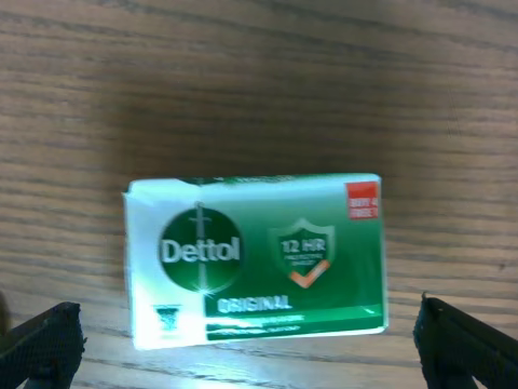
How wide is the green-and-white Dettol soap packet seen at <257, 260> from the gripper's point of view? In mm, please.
It measures about 52mm.
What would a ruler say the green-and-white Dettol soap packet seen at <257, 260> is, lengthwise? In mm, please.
I'd say 84mm.
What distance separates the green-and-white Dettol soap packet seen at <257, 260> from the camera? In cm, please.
The green-and-white Dettol soap packet seen at <257, 260> sits about 11.2cm away.
